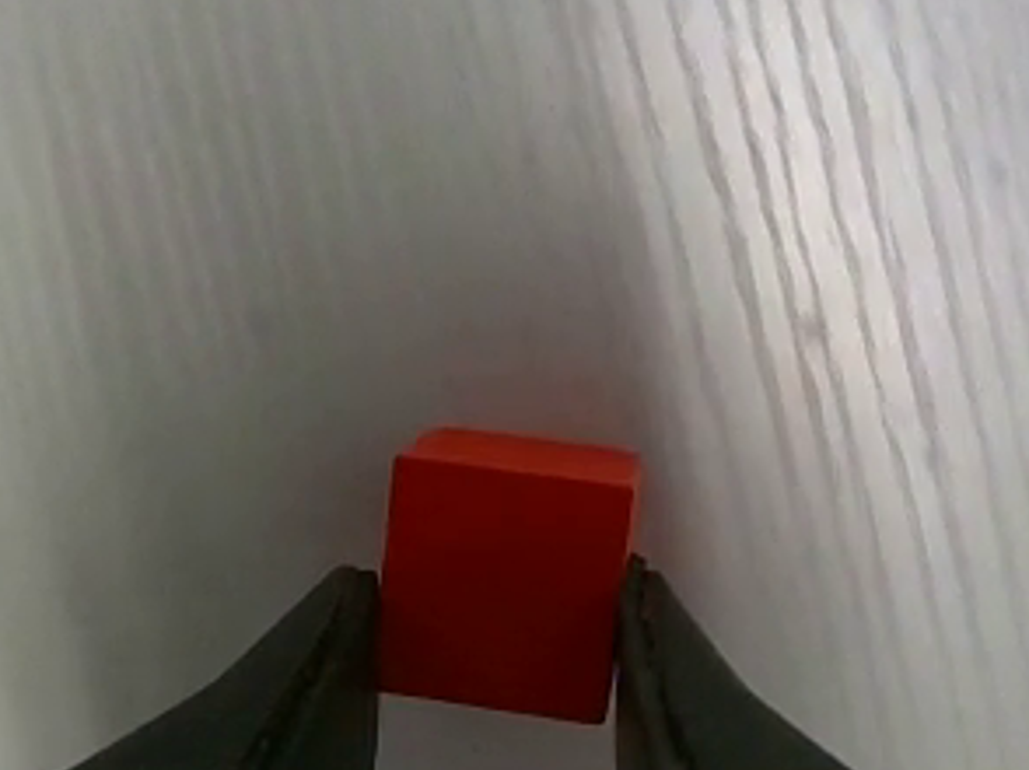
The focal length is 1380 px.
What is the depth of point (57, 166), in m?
0.159
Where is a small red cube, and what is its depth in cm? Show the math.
Pixel: (505, 526)
Opposite edges: (385, 556), (620, 589)
Size in the image = sqrt((620 - 385)^2 + (589 - 556)^2) = 237 px
True size ≈ 2.4 cm
Distance = focal length * true size / size in the image = 1380 * 2.4 / 237 = 14.0 cm
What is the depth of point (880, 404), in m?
0.159
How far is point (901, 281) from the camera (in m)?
0.157
